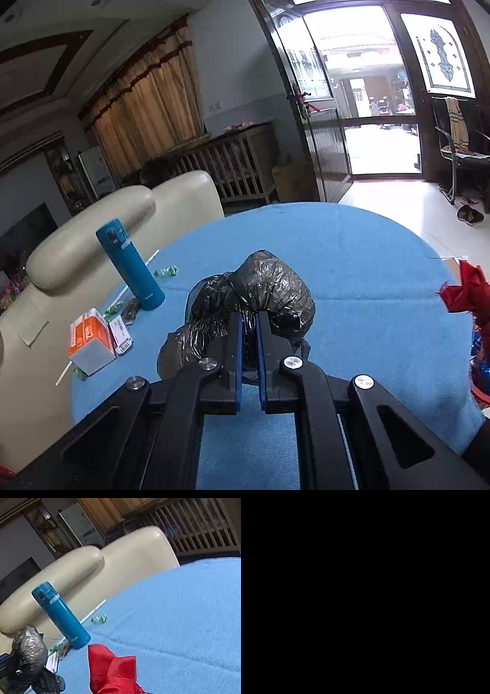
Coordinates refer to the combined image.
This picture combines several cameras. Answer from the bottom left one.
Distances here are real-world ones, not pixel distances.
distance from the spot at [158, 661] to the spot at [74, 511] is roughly 474.9 cm
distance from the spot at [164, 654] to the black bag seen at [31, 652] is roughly 24.9 cm
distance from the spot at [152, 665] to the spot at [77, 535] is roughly 460.5 cm
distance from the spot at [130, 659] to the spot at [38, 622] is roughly 80.7 cm
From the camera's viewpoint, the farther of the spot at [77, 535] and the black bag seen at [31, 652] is the spot at [77, 535].
